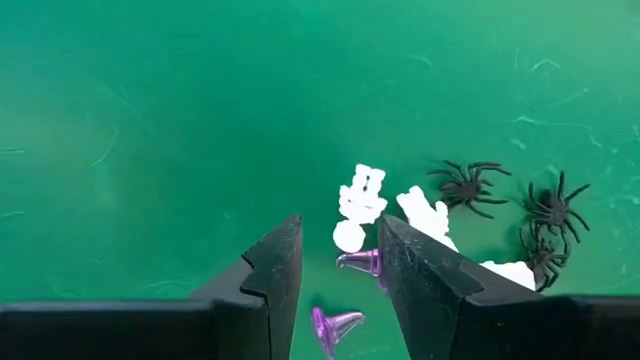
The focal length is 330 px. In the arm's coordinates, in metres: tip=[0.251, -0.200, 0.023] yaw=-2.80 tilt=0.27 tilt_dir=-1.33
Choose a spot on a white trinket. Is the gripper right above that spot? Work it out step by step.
White trinket: at (357, 204)
Where the gripper would land: (341, 217)
Error right in the image ≈ 0.006 m
Error up in the image ≈ 0.005 m
Image right, in the arm's axes = (cos(yaw), sin(yaw)) = (cos(-2.80), sin(-2.80)) = (-0.942, -0.335)
Image up, in the arm's axes = (-sin(yaw), cos(yaw)) = (0.335, -0.942)
Move = error right * image right + error up * image up = 0.006 * (-0.942, -0.335) + 0.005 * (0.335, -0.942) = (-0.004, -0.007) m
Goal = tip + move = (0.251, -0.200) + (-0.004, -0.007) = (0.247, -0.207) m
Distance to move = sqrt((-0.004)^2 + (-0.007)^2) = 0.008 m
Lined up (within 0.02 m)? 0.008 < 0.02, so yes
